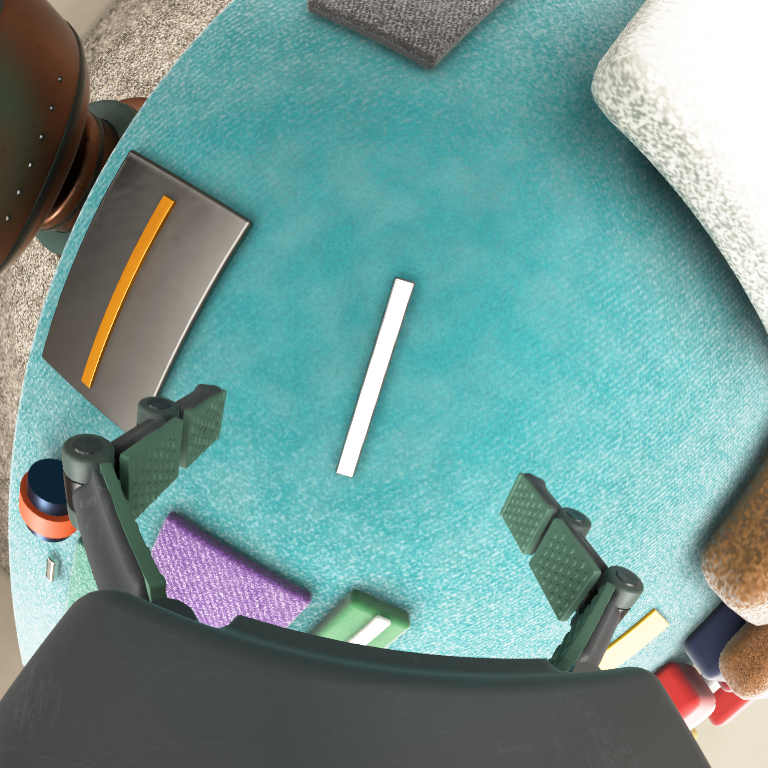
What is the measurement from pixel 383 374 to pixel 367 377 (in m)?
0.013

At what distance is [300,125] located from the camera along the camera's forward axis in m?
0.268

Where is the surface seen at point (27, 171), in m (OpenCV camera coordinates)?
(-0.351, -0.209, 0.215)

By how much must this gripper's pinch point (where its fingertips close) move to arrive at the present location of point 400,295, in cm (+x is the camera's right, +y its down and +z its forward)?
(1.9, -10.4, 13.1)

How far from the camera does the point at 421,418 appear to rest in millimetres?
332

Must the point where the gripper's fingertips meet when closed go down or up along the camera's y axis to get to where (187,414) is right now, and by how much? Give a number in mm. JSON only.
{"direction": "up", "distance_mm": 22}

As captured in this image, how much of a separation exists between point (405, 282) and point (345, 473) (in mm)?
173

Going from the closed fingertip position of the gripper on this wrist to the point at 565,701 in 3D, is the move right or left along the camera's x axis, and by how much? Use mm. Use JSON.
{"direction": "right", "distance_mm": 30}

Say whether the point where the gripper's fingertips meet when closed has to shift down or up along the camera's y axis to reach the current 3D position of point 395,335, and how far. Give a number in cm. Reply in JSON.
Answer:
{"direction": "up", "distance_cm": 7.2}

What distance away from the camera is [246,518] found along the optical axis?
35.5cm

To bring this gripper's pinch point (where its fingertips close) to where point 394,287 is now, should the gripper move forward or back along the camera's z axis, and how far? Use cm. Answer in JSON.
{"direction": "forward", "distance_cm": 13.0}

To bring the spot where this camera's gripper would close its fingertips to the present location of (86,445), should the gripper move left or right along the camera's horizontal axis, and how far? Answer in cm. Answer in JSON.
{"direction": "left", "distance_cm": 7.5}

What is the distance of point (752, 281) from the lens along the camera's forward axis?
200 millimetres

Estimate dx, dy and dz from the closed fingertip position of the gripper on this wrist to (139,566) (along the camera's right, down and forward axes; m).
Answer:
(-0.041, 0.002, -0.110)

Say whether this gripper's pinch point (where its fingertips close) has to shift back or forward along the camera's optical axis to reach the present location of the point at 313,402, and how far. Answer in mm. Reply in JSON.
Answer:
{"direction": "forward", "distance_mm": 160}

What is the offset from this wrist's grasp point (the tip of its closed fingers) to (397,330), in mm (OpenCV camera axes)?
(17, -76, 138)

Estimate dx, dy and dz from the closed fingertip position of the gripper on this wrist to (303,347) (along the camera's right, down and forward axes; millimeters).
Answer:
(-62, -64, 148)

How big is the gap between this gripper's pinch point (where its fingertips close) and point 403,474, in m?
0.186

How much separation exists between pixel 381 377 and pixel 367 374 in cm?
1.2

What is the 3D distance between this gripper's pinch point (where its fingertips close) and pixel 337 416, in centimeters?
16.7
